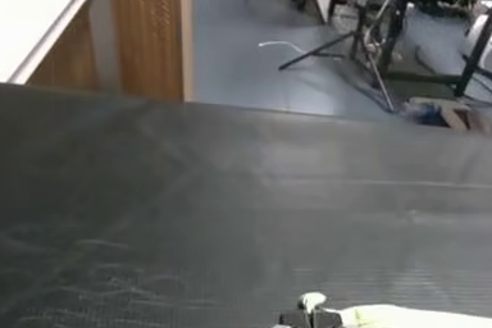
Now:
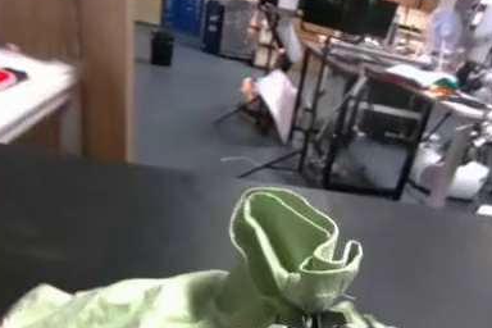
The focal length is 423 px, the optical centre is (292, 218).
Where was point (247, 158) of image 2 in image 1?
[288, 43]
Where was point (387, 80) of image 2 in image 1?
out of view
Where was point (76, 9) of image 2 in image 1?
out of view
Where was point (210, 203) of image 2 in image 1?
[403, 183]
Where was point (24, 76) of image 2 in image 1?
out of view
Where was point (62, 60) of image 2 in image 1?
out of view
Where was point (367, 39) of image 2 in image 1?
out of view
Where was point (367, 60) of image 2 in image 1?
out of view
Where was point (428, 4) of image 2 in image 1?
out of view
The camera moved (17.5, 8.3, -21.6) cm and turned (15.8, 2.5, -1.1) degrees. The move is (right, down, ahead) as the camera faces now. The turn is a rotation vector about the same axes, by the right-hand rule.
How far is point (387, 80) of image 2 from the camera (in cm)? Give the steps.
Match in image 1: out of view, so can't triangulate
Depth by eye ≈ 201.4 cm
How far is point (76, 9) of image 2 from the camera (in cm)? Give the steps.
Match in image 1: out of view, so can't triangulate
Depth by eye ≈ 120.7 cm
